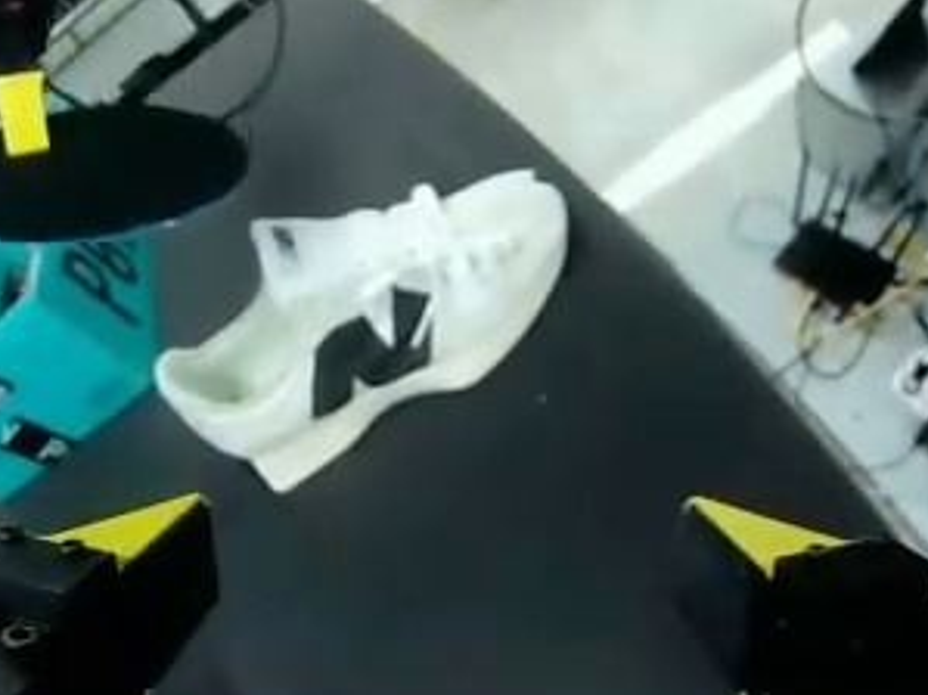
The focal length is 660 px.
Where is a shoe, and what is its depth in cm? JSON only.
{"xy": [395, 305], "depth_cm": 39.3}
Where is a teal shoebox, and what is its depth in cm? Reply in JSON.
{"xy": [35, 336], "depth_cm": 47.8}
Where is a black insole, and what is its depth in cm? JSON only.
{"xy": [125, 165], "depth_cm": 27.9}
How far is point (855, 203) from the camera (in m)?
1.021
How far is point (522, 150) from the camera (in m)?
0.537
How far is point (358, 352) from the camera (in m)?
0.399
